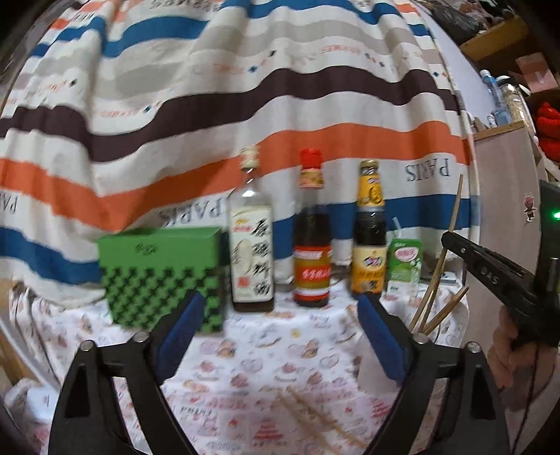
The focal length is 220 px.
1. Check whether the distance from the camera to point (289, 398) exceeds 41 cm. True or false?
False.
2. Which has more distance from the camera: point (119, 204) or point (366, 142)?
Point (366, 142).
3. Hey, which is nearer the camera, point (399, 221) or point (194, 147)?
Point (194, 147).
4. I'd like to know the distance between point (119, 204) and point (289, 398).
About 41.9 cm.
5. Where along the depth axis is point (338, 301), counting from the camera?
About 35.1 cm.
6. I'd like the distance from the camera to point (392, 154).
About 35.9 cm.
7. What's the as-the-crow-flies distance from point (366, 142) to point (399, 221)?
About 17.0 cm.
